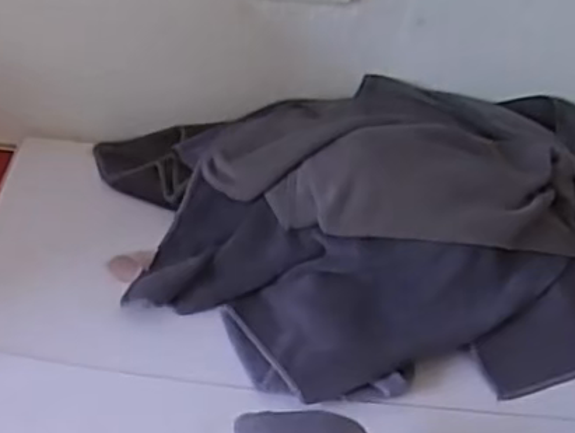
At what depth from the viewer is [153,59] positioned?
2.328 feet

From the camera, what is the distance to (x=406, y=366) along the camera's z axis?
60.5cm

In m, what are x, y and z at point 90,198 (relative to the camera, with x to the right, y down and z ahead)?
(-0.174, -0.016, 0.699)

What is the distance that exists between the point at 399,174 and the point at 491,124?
0.387 feet

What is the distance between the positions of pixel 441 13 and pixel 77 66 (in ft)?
1.029

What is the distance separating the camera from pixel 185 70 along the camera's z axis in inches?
28.10

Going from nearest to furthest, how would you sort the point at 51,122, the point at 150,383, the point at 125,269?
1. the point at 150,383
2. the point at 125,269
3. the point at 51,122

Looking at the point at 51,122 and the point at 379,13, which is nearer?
the point at 379,13

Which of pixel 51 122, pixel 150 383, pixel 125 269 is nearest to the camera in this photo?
pixel 150 383

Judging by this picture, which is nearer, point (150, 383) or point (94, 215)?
point (150, 383)

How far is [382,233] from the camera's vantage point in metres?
0.615

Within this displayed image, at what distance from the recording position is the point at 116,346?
61.0 centimetres

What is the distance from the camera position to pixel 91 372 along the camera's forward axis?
0.594m

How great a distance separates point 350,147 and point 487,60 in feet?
0.527

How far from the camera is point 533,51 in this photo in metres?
0.701

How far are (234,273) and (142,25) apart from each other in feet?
0.755

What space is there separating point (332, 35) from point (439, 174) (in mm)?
147

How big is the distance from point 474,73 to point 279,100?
16.6 centimetres

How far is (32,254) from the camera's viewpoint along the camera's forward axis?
2.137 feet

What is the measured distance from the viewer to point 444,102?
2.274 feet

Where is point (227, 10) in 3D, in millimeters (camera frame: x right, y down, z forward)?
(-50, -170, 672)

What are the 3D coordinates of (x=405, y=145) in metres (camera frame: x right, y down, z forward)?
(0.088, -0.054, 0.628)
